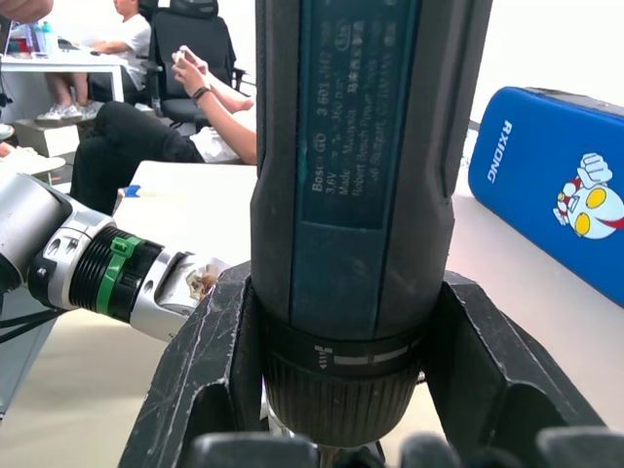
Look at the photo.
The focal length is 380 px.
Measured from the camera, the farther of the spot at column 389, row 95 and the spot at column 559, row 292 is the spot at column 559, row 292.
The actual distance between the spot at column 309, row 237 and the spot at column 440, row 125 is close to 0.026 m.
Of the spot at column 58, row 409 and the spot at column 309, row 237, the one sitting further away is the spot at column 58, row 409.
